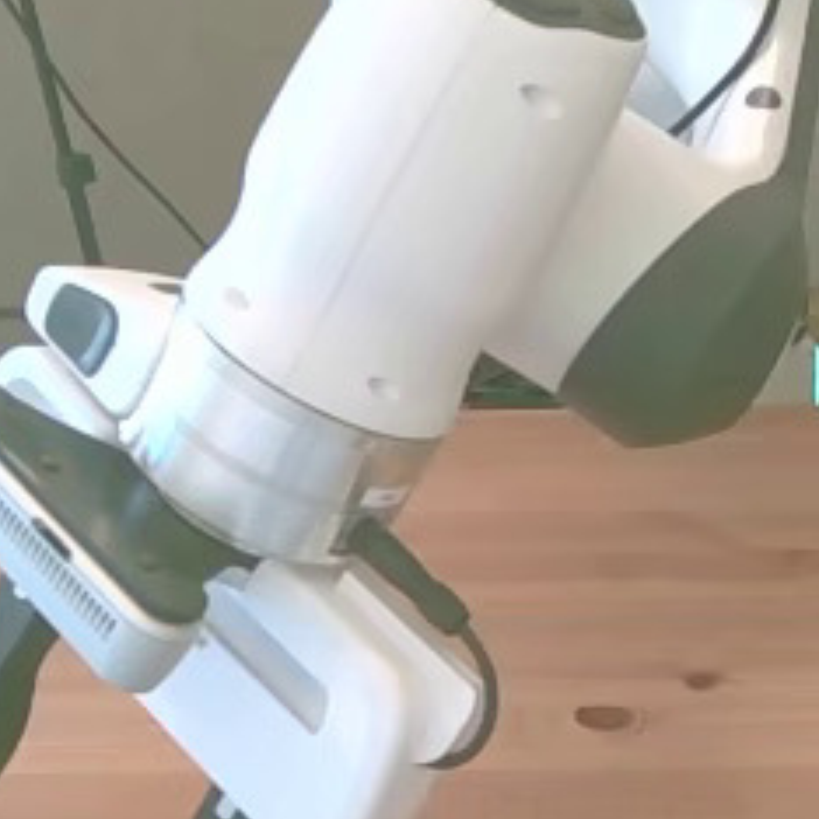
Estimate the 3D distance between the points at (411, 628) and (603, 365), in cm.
11.0
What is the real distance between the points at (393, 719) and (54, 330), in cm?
16.0
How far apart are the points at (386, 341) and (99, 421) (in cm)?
10.7
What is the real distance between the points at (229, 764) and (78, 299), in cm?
14.7
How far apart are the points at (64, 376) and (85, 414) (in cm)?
1.6
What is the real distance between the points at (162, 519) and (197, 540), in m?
0.013
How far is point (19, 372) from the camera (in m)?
0.441
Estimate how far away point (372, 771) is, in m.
0.387
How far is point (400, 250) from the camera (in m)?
0.351
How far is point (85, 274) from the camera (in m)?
0.423
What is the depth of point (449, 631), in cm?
38.6
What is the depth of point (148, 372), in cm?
38.8
